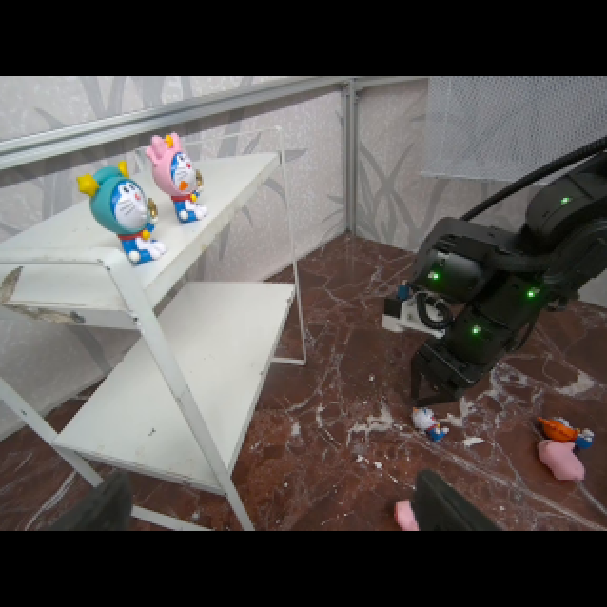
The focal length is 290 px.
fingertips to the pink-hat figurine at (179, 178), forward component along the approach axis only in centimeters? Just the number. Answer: 15.1
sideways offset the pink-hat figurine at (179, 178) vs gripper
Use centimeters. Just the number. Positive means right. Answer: -5.9
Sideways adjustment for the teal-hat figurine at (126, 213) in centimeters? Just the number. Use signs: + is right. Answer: -7.4
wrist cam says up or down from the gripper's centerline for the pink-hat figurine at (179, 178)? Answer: up
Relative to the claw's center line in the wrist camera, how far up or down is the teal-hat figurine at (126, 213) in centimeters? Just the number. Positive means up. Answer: 6.7
